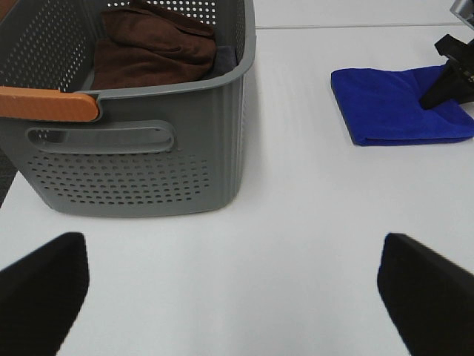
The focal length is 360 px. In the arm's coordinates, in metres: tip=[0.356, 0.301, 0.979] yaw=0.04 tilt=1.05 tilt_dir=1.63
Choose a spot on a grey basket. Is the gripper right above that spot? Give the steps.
Grey basket: at (149, 170)
Going straight down, the gripper lands: below the picture
Offset right in the picture ≈ -0.077 m
Offset up in the picture ≈ 0.144 m
Picture right, in the arm's axes = (cos(yaw), sin(yaw)) = (cos(0.04), sin(0.04)) = (0.999, 0.040)
Picture up, in the arm's axes = (-sin(yaw), cos(yaw)) = (-0.040, 0.999)
Move = offset right · picture right + offset up · picture up = -0.077 · (0.999, 0.040) + 0.144 · (-0.040, 0.999) = (-0.083, 0.141) m
Target = tip + move = (0.356, 0.301) + (-0.083, 0.141) = (0.273, 0.442) m
Length of the move = √((-0.083)² + 0.141²) = 0.164 m
Lined up (within 0.02 m)? 0.164 ≥ 0.02, so no
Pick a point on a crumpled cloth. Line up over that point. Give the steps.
Crumpled cloth: at (152, 48)
Going straight down, the gripper lands: below the picture
Offset right in the picture ≈ -0.113 m
Offset up in the picture ≈ 0.378 m
Picture right, in the arm's axes = (cos(yaw), sin(yaw)) = (cos(0.04), sin(0.04)) = (0.999, 0.040)
Picture up, in the arm's axes = (-sin(yaw), cos(yaw)) = (-0.040, 0.999)
Move = offset right · picture right + offset up · picture up = -0.113 · (0.999, 0.040) + 0.378 · (-0.040, 0.999) = (-0.128, 0.373) m
Target = tip + move = (0.356, 0.301) + (-0.128, 0.373) = (0.228, 0.674) m
Length of the move = √((-0.128)² + 0.373²) = 0.394 m
Lined up already (within 0.02 m)? 0.394 ≥ 0.02, so no
